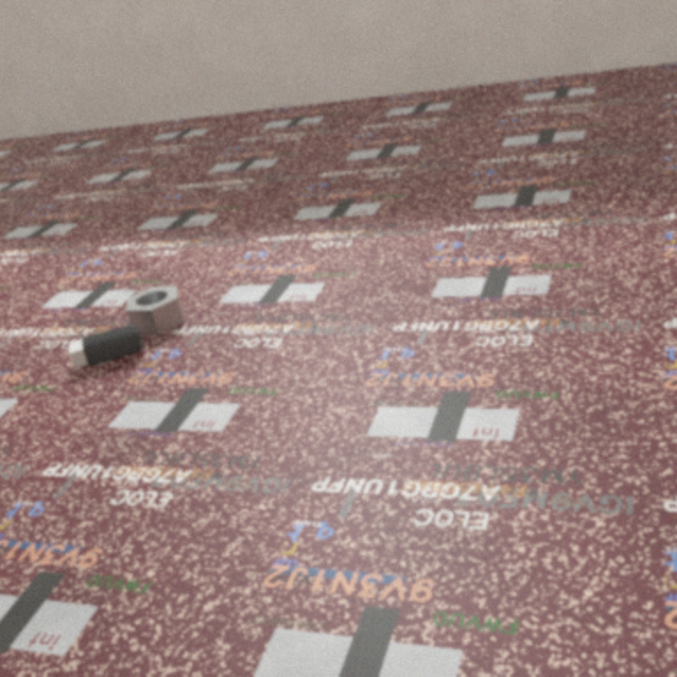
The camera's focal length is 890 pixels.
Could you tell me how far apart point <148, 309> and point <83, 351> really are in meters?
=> 0.06 m.
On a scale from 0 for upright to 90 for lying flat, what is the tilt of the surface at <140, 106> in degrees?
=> 0°.
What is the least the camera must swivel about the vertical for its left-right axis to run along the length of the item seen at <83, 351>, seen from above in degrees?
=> 15°.
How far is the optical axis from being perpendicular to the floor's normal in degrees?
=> 27°.
